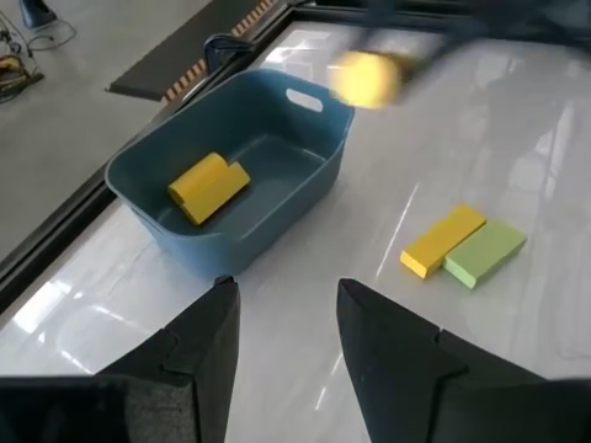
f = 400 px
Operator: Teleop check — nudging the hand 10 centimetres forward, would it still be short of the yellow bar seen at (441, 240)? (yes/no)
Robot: Yes
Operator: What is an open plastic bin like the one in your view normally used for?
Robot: It is normally used for holding, storing or carrying small items.
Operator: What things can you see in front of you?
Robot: I can see a plastic bin with yellow pieces in it, a couple of blocks on a shiny surface, some cables and my gripper fingers.
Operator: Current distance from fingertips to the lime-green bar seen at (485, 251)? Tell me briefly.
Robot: The lime-green bar seen at (485, 251) is 27.1 centimetres away.
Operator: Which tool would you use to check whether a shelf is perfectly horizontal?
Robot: A spirit level
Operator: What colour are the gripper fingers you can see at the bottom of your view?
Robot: The gripper fingers are black.
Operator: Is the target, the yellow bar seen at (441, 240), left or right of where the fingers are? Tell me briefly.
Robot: I'd say right.
